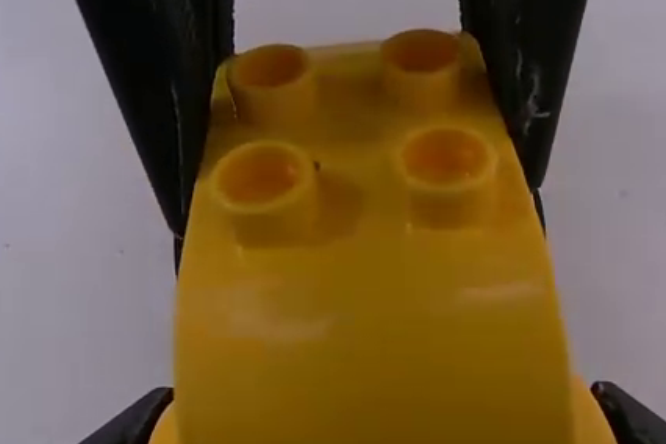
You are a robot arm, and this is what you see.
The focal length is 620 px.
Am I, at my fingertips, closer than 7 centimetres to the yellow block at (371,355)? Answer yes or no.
Yes.
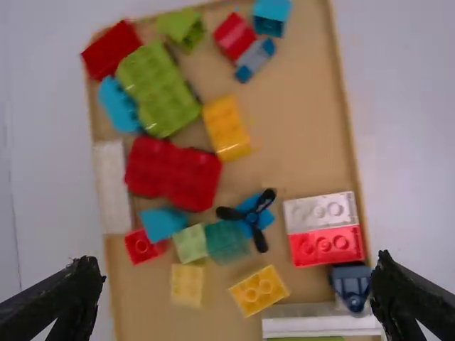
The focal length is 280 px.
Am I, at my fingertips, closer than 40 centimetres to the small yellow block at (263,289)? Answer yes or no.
Yes.
